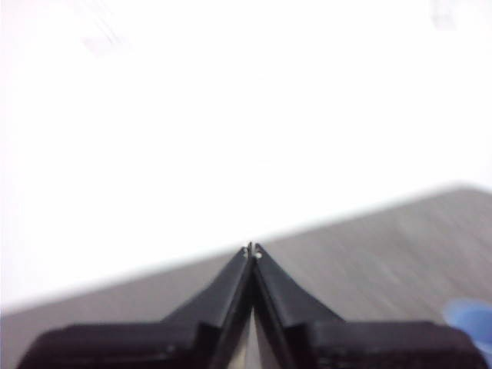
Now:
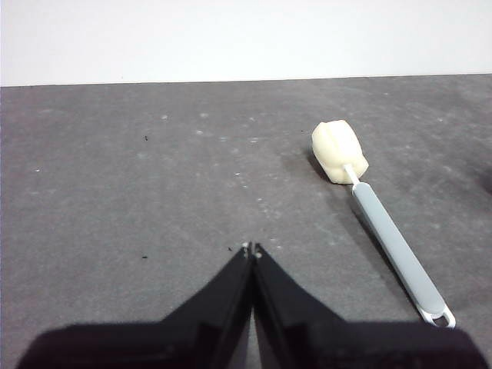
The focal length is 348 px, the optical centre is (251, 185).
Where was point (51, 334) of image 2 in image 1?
on the gripper
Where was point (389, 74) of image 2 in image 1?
[335, 217]
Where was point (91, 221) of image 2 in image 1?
out of view
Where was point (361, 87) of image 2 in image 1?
[314, 238]
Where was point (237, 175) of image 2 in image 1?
out of view
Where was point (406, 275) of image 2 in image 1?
out of view
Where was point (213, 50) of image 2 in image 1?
[182, 235]
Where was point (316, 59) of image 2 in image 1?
[271, 221]
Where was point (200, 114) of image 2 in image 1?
hidden
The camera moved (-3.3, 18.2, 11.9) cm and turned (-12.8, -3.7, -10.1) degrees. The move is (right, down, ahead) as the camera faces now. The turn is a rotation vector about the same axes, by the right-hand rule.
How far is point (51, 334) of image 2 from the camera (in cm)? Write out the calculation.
In image 1: it moves with the camera, so can't triangulate
Estimated depth ≈ 5.5 cm
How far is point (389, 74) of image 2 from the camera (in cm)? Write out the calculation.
In image 1: (335, 217)
Lens distortion: small
Corrected for the turn = (335, 217) rotated by (12.8, 3.7, 10.1) degrees = (359, 156)
Shift in y = 156 - 74 = 82 px
Pixels from centre = 156 - 185 = -29 px
Depth = (focal length * move down - pixels from centre * move ahead) / shift = (348 * 18.2 - (-29) * 11.9) / 82 = (6333.6 - (-345.1)) / 82 = 6678.7 / 82 = 81.4 cm
